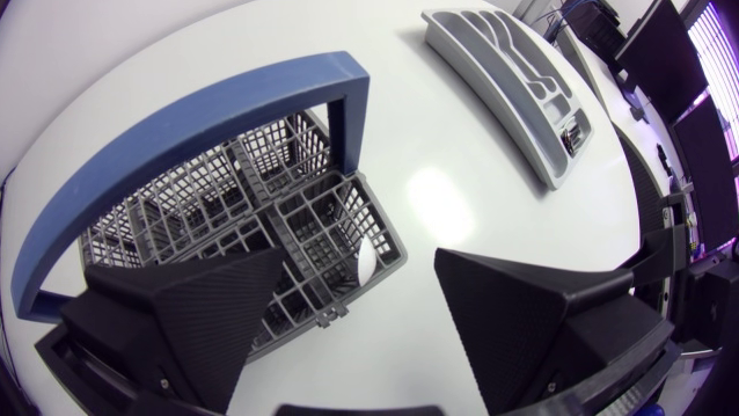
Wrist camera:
The z-distance from the camera to point column 509, row 57 is 43.5 centimetres.
Along the camera's viewing axis, point column 487, row 101 is 36.4 centimetres out.
From the look of it, point column 427, row 46 is 39.3 centimetres from the camera.
From point column 509, row 57 to point column 329, row 369 it is 62.3 centimetres.
Point column 329, row 369 lies at roughly 23.0 centimetres from the camera.
Relative to the camera, point column 253, row 23 sits at a depth of 33.9 centimetres.
In this image, the depth of point column 394, row 59 is roughly 36.4 centimetres.
Taking depth into account, point column 253, row 23 and point column 487, row 101 are 41.9 centimetres apart.
